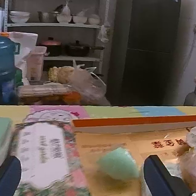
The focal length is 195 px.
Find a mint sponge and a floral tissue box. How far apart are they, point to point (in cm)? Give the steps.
Mint sponge: pixel (117, 164), depth ~ 23.2 cm
Floral tissue box: pixel (48, 163), depth ~ 19.1 cm
Offset across the image ~ 8.0 cm
Depth offset = 23.2 - 19.1 = 4.1 cm
Distance = sqrt(offset across the image**2 + depth offset**2) = sqrt(8.0**2 + 4.1**2) = 9.0 cm
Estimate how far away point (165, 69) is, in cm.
195.7
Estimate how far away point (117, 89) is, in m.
2.052
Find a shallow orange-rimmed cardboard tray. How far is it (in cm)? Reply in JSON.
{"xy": [136, 123], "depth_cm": 35.3}
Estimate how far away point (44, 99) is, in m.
0.974
